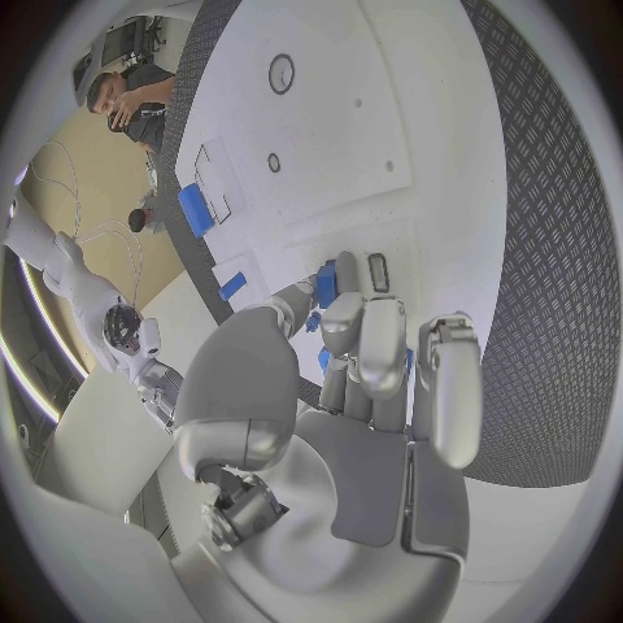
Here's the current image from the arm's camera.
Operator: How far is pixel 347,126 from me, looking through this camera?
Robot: From the viewpoint of this photo, pixel 347,126 is 76mm away.
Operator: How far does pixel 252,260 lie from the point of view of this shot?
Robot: The camera sees pixel 252,260 at a depth of 216mm.
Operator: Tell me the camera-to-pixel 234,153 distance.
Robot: Pixel 234,153 has a depth from the camera of 140mm.
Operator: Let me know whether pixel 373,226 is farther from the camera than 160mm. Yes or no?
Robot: no
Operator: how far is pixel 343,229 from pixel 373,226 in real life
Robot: The real-world distance between pixel 373,226 and pixel 343,229 is approximately 23mm.
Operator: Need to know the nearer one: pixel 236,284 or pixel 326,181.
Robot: Between pixel 236,284 and pixel 326,181, the one closer to the camera is pixel 326,181.
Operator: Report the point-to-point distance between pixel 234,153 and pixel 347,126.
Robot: The Euclidean distance from pixel 234,153 to pixel 347,126 measures 127mm.
